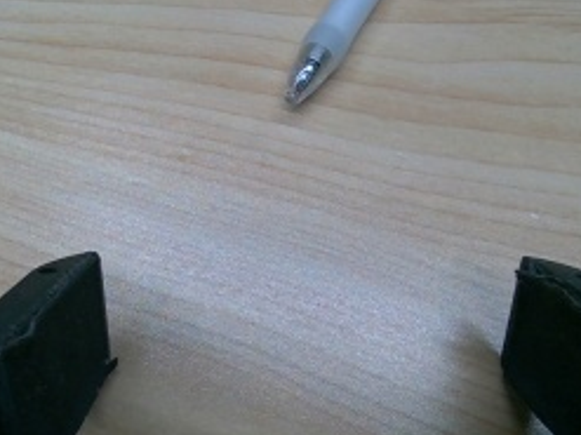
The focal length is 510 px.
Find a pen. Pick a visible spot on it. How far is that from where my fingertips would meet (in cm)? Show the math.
Where the fingertips would meet: pixel (303, 297), depth ≈ 11.2 cm
Pen: pixel (328, 41), depth ≈ 13.0 cm
Ahead = object depth - fingertip depth = 13.0 - 11.2 = 1.8 cm
Right of the fingertips ≈ 0.8 cm
Down from the fingertips ≈ -6.5 cm
Total distance = sqrt(ahead^2 + right^2 + down^2) = sqrt(1.8^2 + 0.8^2 + (-6.5)^2) = 6.8 cm
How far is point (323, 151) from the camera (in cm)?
12.5
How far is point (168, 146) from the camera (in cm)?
12.6
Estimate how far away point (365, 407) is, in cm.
9.7
